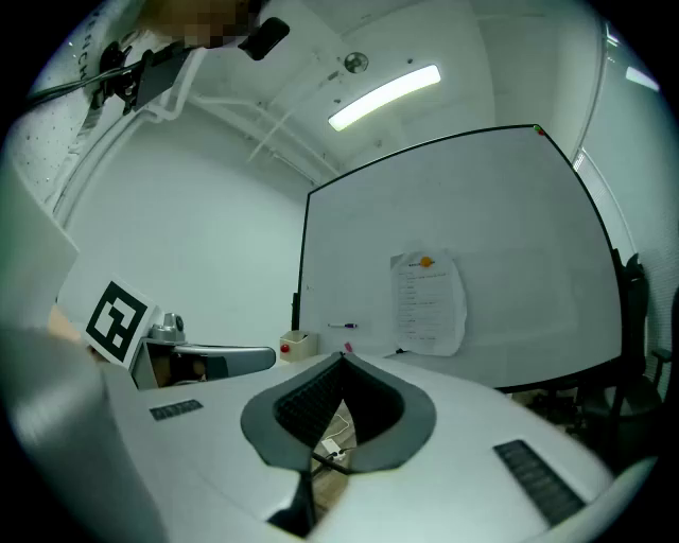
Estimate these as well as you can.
Does the surface at (x=384, y=149) fall at a range of less than 1 meter from the camera? (Y/N)
N.
is the surface at (x=271, y=231) behind the magnet at (x=427, y=261) depth-wise
(Y/N)
Y.
Could you tell me how far apart the surface at (x=384, y=149) and the magnet at (x=427, y=261) really are, in m? Round it. Leave out the unit.
2.9
Need to know if the surface at (x=475, y=277) is further from the camera than the surface at (x=344, y=307). (Y/N)
N.
For this image, determine the depth of the surface at (x=257, y=283). In m, please. Round it. Leave out the unit.
1.9
i need the depth for the surface at (x=358, y=141)
In m, please. Round it. Leave out the unit.
2.4
The surface at (x=270, y=233) — depth, in m? Round it. Leave out the unit.
2.1
